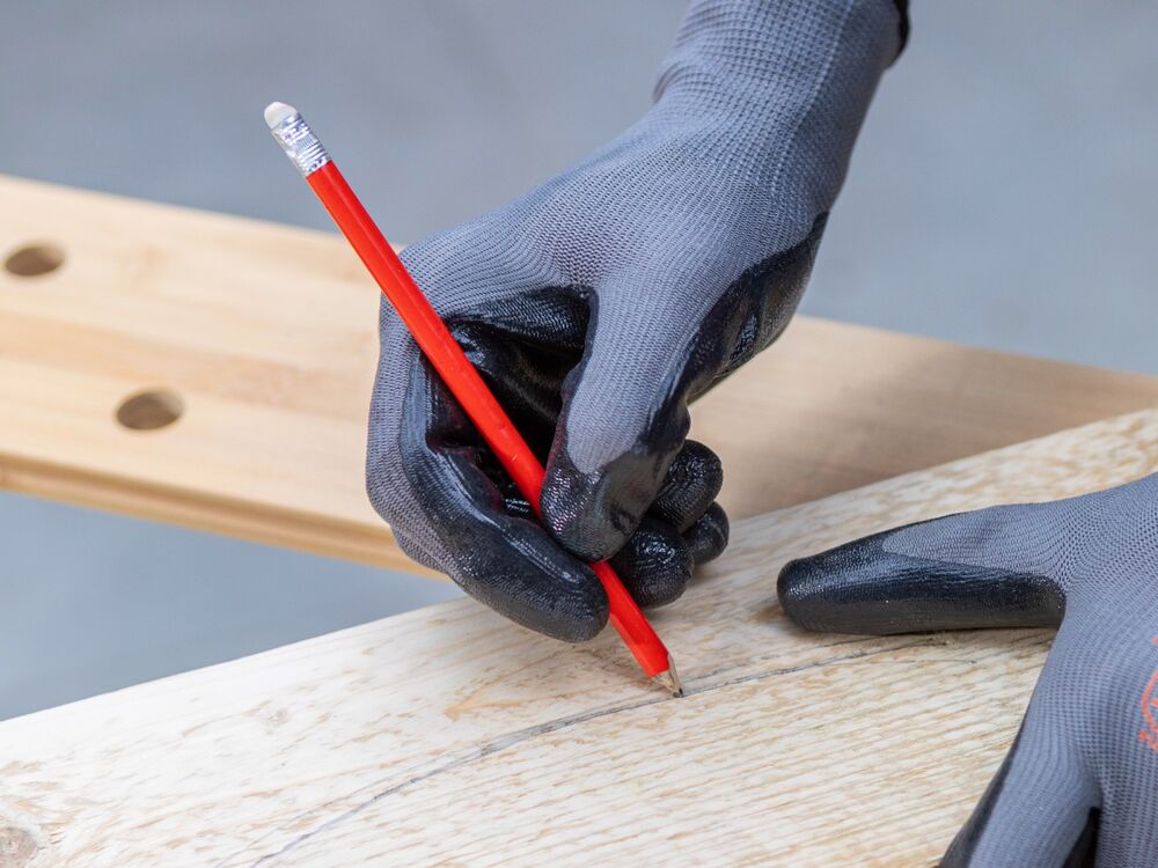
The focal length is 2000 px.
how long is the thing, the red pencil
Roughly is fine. The object referred to as the red pencil is roughly 17cm long.
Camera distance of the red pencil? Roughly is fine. From where the picture was taken, the red pencil is about 48cm away.
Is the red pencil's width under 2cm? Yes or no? Yes
